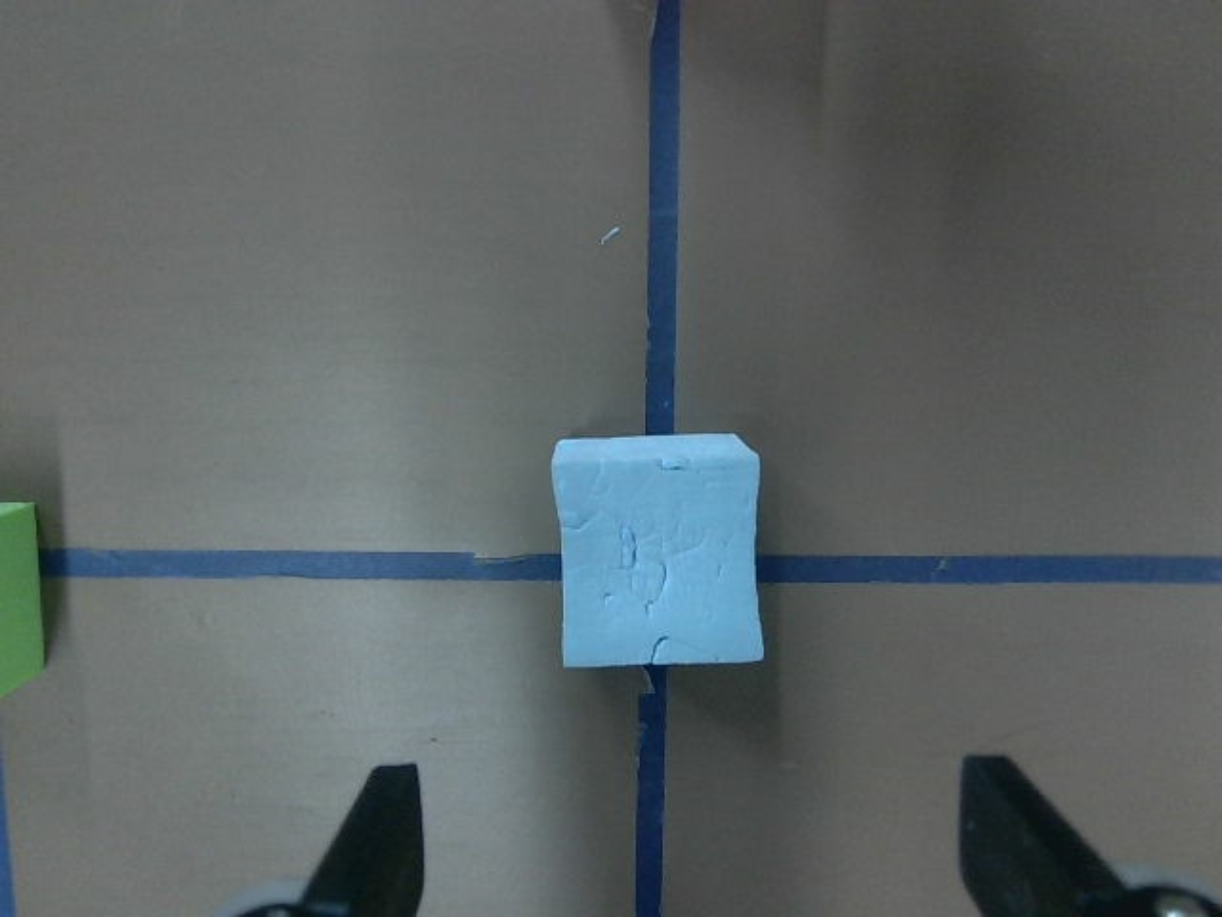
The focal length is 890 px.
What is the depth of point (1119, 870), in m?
0.33
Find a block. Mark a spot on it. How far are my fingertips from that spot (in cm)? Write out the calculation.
Where the fingertips would meet: at (684, 779), depth ≈ 16.0 cm
Block: at (655, 511), depth ≈ 24.3 cm
Forward = object depth - fingertip depth = 24.3 - 16.0 = 8.3 cm
Right of the fingertips ≈ -0.2 cm
Down from the fingertips ≈ -4.4 cm
Straight-line distance = √(forward² + right² + down²) = √(8.3² + (-0.2)² + (-4.4)²) = 9.4 cm
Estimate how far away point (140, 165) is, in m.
0.29
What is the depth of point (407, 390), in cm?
29.8
